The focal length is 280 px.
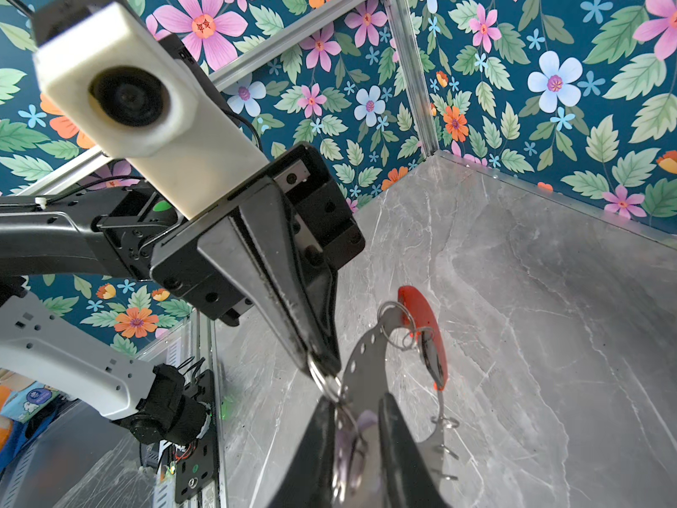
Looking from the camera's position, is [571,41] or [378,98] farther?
[378,98]

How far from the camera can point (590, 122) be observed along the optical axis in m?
0.41

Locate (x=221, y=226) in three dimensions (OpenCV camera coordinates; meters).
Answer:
(-0.054, -0.012, 0.137)

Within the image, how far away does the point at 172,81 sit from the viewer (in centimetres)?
9.6

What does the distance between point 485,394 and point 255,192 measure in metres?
0.38

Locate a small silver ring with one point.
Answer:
(324, 382)

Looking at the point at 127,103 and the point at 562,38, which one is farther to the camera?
the point at 562,38

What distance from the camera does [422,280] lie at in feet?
1.71

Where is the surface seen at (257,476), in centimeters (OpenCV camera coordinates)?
(-11.8, 30.7, 43.8)

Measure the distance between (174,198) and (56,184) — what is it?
0.60 metres

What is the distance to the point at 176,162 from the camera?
0.13 meters

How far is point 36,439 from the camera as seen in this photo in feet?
2.37

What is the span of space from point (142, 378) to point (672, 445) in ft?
2.06

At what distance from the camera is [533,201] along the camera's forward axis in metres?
0.52

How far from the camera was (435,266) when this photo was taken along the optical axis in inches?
20.76

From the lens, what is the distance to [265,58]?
56.2cm

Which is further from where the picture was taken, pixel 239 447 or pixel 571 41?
pixel 239 447

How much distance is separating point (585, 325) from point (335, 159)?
0.60m
